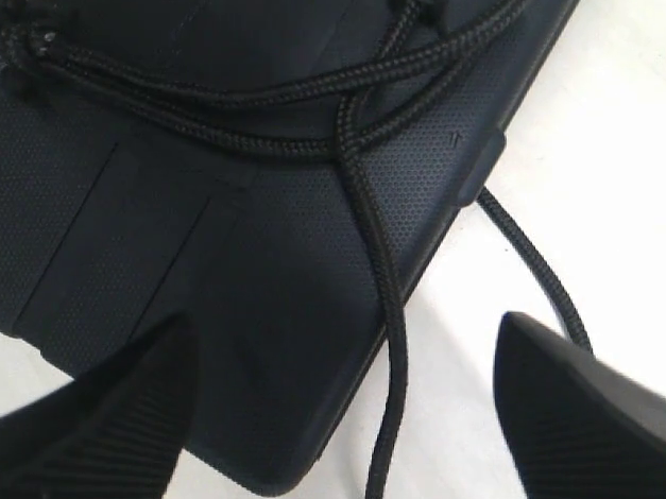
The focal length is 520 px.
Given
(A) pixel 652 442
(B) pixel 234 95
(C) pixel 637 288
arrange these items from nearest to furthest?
(A) pixel 652 442 → (B) pixel 234 95 → (C) pixel 637 288

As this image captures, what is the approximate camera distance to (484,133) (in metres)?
0.175

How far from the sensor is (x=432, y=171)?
174mm

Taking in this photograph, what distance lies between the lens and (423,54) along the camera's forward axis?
16.7 centimetres

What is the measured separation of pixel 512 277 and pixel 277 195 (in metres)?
0.114

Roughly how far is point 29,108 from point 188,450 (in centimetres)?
13.2

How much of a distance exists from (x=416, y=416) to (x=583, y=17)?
0.192 m

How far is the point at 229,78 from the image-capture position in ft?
0.588

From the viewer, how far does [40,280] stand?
0.183 meters

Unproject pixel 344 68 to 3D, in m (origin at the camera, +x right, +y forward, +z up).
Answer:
(0.004, 0.168, 0.059)

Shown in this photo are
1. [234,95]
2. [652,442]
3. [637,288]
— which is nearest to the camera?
[652,442]

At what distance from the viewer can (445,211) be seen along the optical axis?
0.176 meters

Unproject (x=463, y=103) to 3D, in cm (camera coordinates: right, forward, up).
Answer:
(4.4, 17.4, 4.9)

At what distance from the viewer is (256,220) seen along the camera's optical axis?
0.579ft

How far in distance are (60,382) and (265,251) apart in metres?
0.130

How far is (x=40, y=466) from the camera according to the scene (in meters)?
0.060

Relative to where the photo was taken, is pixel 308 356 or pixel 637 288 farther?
pixel 637 288

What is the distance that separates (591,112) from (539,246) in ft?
0.211

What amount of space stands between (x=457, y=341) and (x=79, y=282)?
0.151 metres

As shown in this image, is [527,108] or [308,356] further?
[527,108]

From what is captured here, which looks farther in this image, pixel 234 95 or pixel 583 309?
pixel 583 309

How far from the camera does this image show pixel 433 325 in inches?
9.05

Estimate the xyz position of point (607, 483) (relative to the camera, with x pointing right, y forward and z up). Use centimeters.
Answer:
(3.9, 7.6, -3.3)
